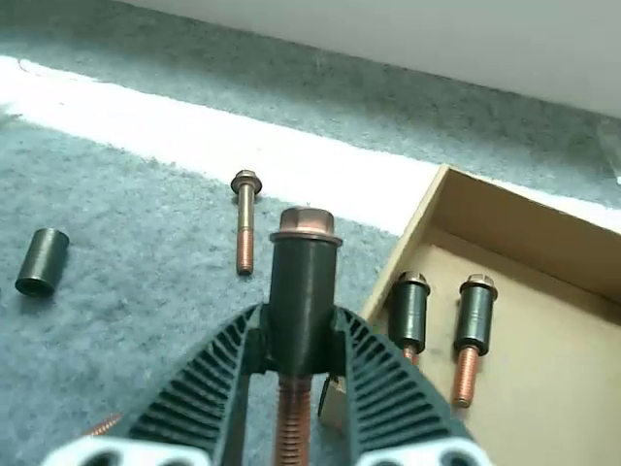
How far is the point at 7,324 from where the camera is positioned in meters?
0.219

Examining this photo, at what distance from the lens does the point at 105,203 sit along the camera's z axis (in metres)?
0.278

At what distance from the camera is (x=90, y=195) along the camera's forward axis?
0.922ft

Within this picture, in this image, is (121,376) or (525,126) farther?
(525,126)

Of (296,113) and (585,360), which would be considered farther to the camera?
(296,113)

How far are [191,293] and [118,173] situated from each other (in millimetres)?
113

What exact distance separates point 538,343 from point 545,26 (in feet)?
0.929

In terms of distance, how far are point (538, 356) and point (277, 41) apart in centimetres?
36.8

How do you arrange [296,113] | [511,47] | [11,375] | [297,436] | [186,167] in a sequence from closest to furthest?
[297,436]
[11,375]
[186,167]
[296,113]
[511,47]

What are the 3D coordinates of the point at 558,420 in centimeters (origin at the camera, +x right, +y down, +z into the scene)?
(11.7, 9.3, 21.7)

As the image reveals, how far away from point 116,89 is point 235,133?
0.361 ft

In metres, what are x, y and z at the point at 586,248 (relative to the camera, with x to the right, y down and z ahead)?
(0.152, 0.008, 0.253)

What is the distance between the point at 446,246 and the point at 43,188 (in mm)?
261

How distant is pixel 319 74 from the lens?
1.341 feet

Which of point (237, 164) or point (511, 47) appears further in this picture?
point (511, 47)

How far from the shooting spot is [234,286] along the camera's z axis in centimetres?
24.8

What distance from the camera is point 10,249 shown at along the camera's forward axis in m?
0.248

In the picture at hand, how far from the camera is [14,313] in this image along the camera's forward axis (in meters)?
0.223

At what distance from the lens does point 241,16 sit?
0.441 m

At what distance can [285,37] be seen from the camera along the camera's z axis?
444mm

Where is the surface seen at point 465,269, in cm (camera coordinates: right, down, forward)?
(8.9, 2.2, 27.3)

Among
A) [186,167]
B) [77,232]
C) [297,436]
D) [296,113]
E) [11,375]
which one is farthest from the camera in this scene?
[296,113]

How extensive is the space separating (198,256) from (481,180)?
0.172 m
